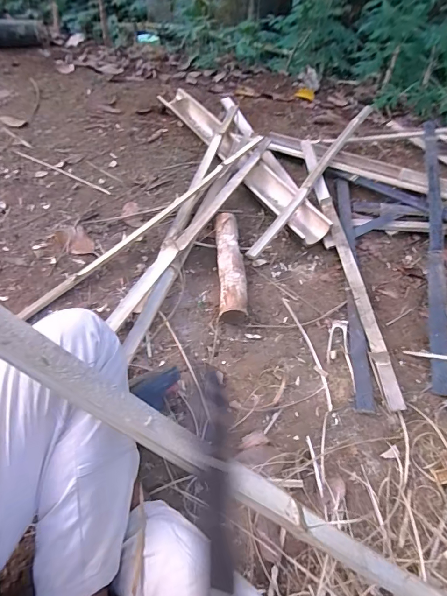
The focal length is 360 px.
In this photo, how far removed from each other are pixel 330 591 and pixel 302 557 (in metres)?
0.055

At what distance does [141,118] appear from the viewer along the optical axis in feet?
4.407

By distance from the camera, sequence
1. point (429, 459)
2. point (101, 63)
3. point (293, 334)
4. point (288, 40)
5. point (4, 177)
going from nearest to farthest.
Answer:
point (429, 459)
point (293, 334)
point (4, 177)
point (101, 63)
point (288, 40)

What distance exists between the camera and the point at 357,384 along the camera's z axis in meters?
0.737

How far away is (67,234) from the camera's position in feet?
3.059

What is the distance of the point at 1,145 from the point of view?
1.189 metres

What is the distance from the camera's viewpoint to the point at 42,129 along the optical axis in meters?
1.278

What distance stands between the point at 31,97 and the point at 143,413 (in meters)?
1.545

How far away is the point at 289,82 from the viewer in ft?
5.299

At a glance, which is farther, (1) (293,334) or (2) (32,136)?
(2) (32,136)

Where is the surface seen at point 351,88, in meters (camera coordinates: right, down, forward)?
(0.565, -0.926, 1.605)

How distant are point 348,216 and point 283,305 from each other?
386mm

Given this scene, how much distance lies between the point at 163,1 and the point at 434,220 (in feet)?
7.440

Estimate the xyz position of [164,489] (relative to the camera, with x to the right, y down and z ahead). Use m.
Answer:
(-0.098, 0.319, 0.602)

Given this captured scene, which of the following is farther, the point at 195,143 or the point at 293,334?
the point at 195,143

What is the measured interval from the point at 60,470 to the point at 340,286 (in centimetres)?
71.0

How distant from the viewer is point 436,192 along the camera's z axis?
97.8 cm

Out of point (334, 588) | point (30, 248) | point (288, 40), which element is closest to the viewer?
point (334, 588)

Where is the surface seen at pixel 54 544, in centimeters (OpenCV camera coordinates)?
(-20.0, 29.3, 42.9)

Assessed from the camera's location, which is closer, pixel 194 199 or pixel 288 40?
pixel 194 199

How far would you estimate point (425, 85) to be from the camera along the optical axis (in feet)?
4.914

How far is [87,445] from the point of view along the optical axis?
1.505ft

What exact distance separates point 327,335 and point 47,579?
632 mm
